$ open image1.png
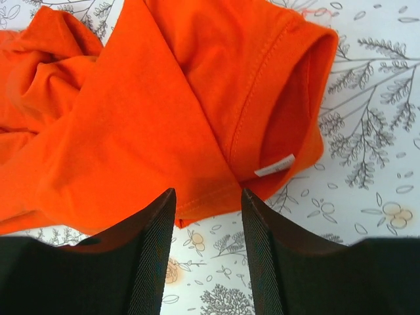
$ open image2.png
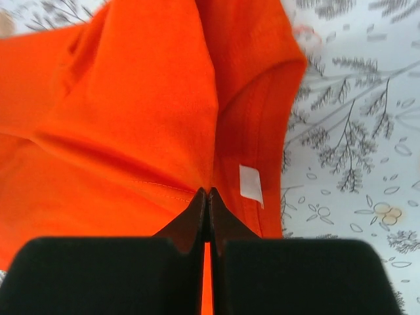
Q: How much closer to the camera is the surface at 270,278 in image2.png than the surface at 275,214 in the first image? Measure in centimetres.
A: 7.1 cm.
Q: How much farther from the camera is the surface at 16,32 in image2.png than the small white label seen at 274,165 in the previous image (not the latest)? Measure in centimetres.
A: 9.2 cm.
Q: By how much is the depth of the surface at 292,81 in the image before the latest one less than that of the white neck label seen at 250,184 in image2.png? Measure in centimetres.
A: 4.7 cm.
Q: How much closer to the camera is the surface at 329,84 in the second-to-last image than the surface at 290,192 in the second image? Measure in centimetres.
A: 3.7 cm.
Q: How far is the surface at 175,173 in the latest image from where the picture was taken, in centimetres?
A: 18.4 cm.
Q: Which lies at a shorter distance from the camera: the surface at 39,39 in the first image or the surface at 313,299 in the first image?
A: The surface at 313,299 in the first image.
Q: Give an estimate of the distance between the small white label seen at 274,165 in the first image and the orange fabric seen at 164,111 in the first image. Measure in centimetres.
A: 8.0 cm.
